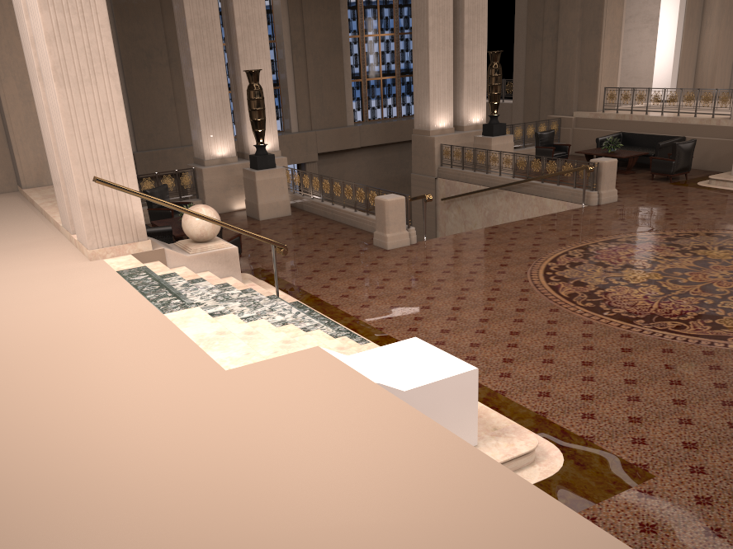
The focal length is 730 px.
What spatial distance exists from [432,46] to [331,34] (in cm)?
678

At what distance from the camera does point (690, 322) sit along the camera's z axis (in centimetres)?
831

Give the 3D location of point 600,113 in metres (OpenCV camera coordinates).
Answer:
(6.08, -4.14, 19.82)

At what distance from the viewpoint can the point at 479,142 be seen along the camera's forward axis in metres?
17.8

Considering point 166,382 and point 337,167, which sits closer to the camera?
point 166,382

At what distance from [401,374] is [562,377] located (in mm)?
2365

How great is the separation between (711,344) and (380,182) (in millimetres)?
19278

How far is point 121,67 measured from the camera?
20.8 m

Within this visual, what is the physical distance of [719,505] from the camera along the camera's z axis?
4955 mm

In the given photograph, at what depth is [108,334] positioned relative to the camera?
6.11 meters

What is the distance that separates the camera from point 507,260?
11073 millimetres

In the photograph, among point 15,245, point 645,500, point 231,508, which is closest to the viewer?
point 231,508

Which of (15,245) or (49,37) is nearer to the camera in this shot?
(49,37)

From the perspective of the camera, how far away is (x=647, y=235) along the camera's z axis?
12.1 metres

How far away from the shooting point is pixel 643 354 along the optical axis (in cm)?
751

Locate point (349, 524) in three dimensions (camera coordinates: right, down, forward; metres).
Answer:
(-0.08, 1.20, 3.38)

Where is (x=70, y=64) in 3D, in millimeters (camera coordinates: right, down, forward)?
(-3162, -2221, 8042)

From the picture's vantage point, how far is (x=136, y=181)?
8.64 meters

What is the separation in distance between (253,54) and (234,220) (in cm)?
352

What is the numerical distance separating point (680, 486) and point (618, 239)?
7265mm

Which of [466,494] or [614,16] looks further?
[614,16]

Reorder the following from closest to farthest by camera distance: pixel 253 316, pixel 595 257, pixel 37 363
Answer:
pixel 37 363 → pixel 253 316 → pixel 595 257

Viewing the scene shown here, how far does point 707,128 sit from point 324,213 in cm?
912
